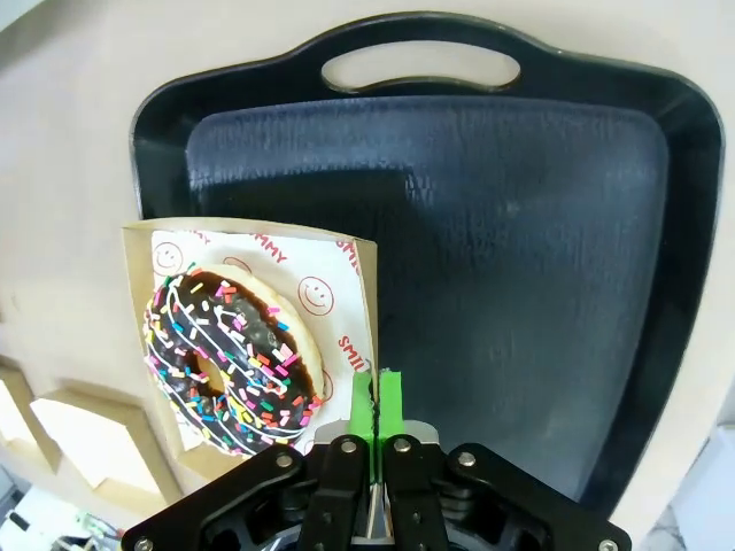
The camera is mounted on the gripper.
the sprinkled donut at <258, 385> camera distance (mm)	152
pixel <620, 463> camera distance (mm)	221
pixel <149, 83> camera distance (mm)	183
pixel <329, 289> camera distance (mm)	152
pixel <128, 383> camera distance (mm)	282
pixel <148, 528> camera distance (mm)	71
closer one (pixel <224, 185>, pixel <678, 90>)	pixel <678, 90>
